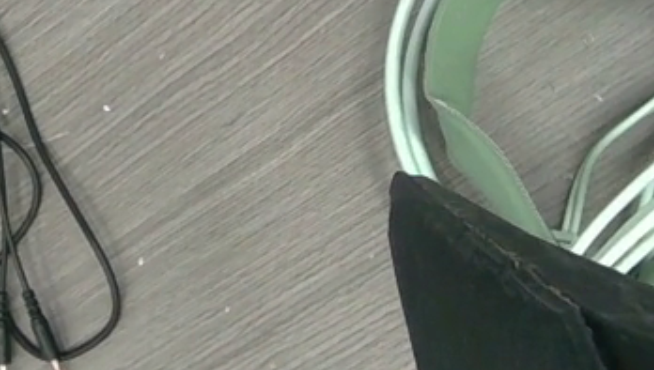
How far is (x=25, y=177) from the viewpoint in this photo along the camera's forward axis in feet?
1.252

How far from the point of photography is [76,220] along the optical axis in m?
0.378

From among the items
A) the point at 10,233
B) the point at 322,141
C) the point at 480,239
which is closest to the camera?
the point at 480,239

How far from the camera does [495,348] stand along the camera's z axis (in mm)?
105

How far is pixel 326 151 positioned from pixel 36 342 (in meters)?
0.167

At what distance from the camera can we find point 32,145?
38.1 cm

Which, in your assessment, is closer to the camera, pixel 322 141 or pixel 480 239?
pixel 480 239

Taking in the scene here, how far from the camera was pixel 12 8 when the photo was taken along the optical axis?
38.1 centimetres

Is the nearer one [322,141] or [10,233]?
[322,141]

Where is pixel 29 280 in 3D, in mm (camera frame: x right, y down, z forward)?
(-144, 47, 383)

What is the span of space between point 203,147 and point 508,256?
0.272 meters

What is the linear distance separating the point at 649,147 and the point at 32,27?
0.275 metres

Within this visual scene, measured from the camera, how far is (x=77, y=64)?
37.5 centimetres

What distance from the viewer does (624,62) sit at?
0.333m

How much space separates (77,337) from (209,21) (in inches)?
6.32

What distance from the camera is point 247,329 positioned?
1.193ft

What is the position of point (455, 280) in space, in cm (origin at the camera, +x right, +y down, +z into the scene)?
(1.7, 1.3, 11.7)

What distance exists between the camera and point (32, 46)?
37.9 centimetres

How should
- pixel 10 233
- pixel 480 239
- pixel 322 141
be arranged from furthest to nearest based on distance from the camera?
pixel 10 233 → pixel 322 141 → pixel 480 239

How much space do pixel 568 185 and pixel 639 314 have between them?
261mm

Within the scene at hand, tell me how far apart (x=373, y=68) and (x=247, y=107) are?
0.058 metres

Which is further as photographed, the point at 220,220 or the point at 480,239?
the point at 220,220

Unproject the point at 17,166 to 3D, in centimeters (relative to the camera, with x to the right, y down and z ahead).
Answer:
(-15.2, -0.8, 38.2)
